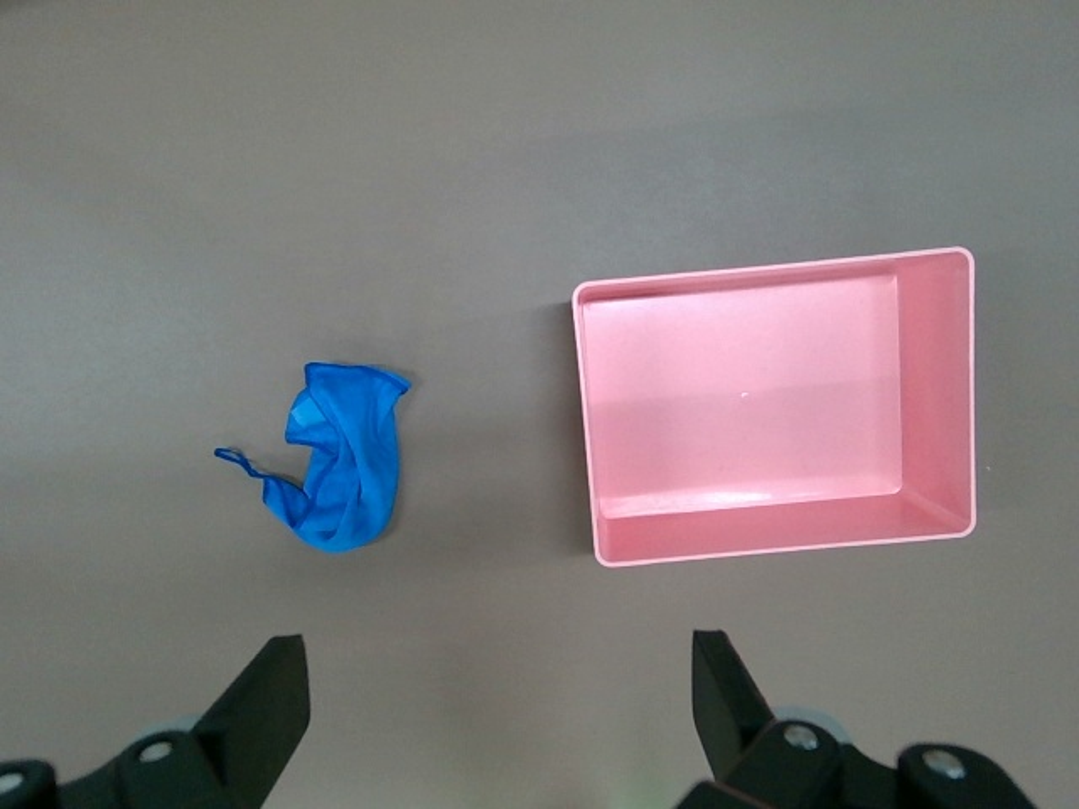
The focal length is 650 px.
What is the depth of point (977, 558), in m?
0.648
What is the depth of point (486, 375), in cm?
63.8
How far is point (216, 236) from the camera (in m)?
0.626
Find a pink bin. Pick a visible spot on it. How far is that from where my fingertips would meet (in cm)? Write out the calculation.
Where the fingertips would meet: pixel (500, 644), depth ~ 16.4 cm
Pink bin: pixel (784, 405), depth ~ 63.2 cm
Forward = object depth - fingertip depth = 63.2 - 16.4 = 46.8 cm
Right of the fingertips ~ 24.5 cm
Down from the fingertips ~ -6.2 cm
Total distance = sqrt(forward**2 + right**2 + down**2) = sqrt(46.8**2 + 24.5**2 + (-6.2)**2) = 53.2 cm
